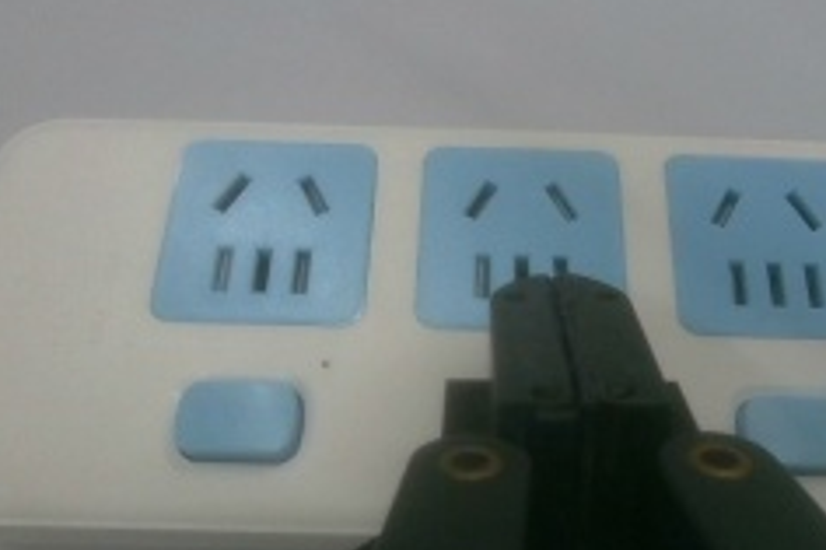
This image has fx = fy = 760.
If I push the power strip from its left side, will it move away from the centre or toward the centre of the photo? -> toward the centre
In pixel coordinates where y counts downward from the top row, which of the power strip or the blue switch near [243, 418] has the larger y value? -> the blue switch
